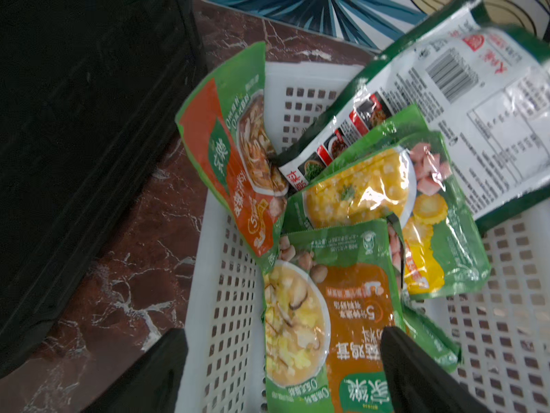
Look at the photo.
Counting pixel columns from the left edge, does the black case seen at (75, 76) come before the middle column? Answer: yes
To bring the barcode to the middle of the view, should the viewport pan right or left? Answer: right
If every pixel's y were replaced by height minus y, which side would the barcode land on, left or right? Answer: right
